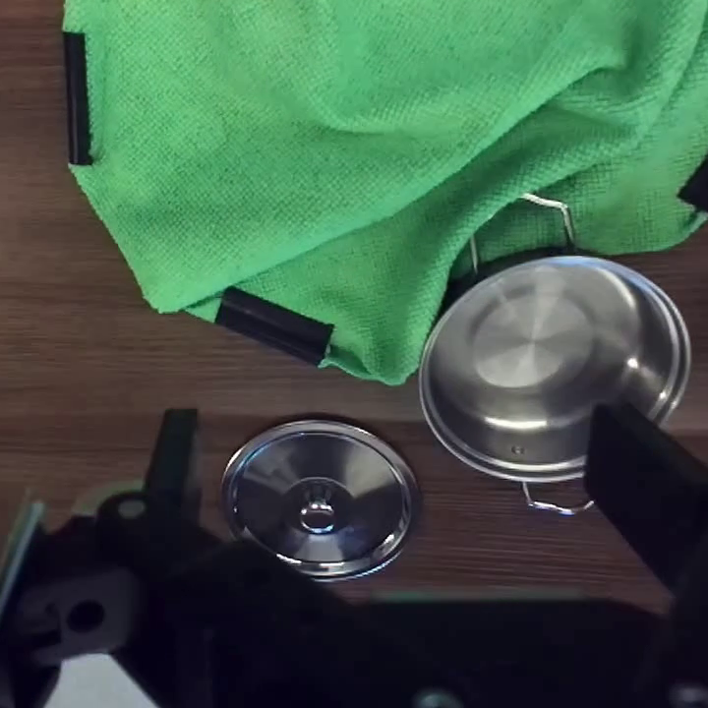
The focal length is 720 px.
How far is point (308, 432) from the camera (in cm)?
31.8
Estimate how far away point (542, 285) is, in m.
0.270
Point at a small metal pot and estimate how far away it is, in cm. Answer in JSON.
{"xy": [561, 340], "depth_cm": 28.0}
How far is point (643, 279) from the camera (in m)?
0.261
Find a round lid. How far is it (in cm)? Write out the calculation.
Location: (321, 493)
Endpoints: (240, 449), (404, 540)
Apparent size = √((404 - 240)² + (540 - 449)²) = 188 px
True size ≈ 8.9 cm
Distance = focal length × true size / apparent size = 720 × 8.9 / 188 = 34.1 cm
